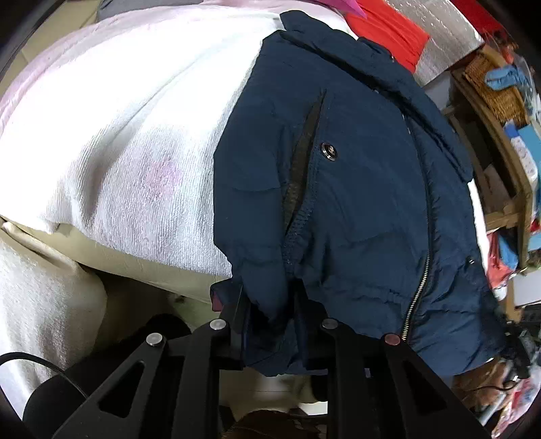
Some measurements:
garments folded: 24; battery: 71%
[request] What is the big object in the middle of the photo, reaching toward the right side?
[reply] It is a dark navy padded garment that looks like a jacket.
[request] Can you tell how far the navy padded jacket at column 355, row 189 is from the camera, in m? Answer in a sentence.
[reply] The z-distance from the camera to the navy padded jacket at column 355, row 189 is 0.137 meters.
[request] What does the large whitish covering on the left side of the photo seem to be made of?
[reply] Soft woven fabric
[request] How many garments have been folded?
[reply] 24 garments
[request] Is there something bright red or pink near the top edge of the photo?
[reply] Yes, there is bright red and pink material near the top edge.
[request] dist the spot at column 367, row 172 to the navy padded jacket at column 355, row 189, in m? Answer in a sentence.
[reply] As the crow flies, the spot at column 367, row 172 to the navy padded jacket at column 355, row 189 is 0.022 meters.
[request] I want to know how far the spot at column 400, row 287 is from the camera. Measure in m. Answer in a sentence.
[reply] The range from the camera to the spot at column 400, row 287 is 0.137 meters.
